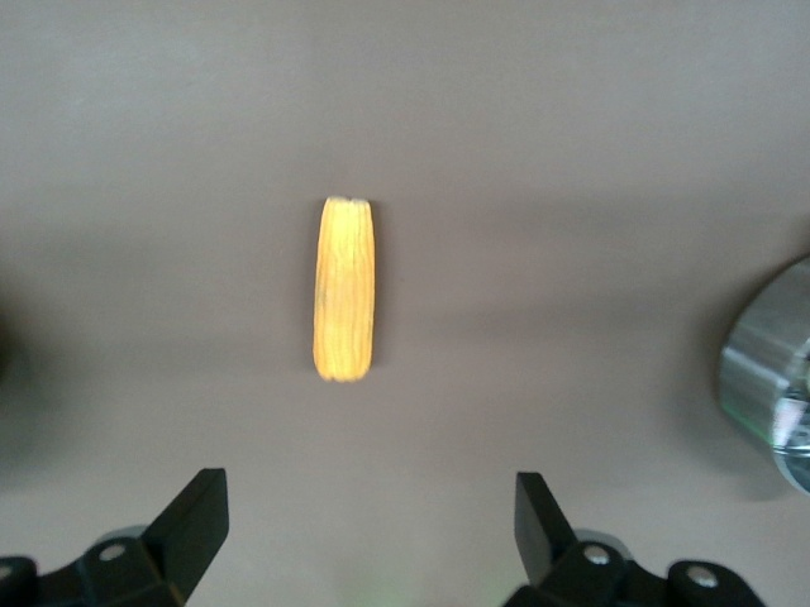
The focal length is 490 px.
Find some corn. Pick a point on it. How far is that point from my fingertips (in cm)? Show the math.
Where the fingertips would meet: at (375, 483), depth ≈ 16.4 cm
Corn: at (344, 275), depth ≈ 38.5 cm
Ahead = object depth - fingertip depth = 38.5 - 16.4 = 22.1 cm
Right of the fingertips ≈ -3.9 cm
Down from the fingertips ≈ -8.4 cm
Distance = sqrt(ahead^2 + right^2 + down^2) = sqrt(22.1^2 + (-3.9)^2 + (-8.4)^2) = 24.0 cm
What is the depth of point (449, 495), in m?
0.522
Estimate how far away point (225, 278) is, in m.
0.429
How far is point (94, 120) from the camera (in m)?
0.379
